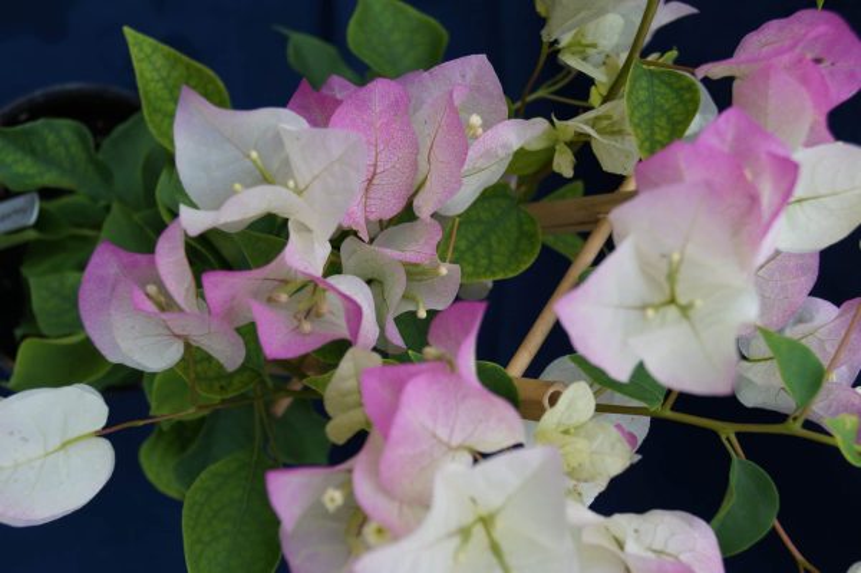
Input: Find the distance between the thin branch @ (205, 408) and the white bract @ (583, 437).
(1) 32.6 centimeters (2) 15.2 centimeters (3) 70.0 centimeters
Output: (2)
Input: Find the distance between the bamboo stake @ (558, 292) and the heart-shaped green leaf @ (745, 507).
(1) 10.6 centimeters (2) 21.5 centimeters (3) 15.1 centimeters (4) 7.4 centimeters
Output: (1)
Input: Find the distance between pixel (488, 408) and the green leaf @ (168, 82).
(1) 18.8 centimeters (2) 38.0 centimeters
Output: (1)
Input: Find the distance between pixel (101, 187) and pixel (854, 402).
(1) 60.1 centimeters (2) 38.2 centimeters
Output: (2)
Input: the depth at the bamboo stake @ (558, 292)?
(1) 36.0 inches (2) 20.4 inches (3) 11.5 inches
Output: (2)
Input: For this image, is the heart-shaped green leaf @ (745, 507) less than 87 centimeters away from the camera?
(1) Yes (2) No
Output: (1)
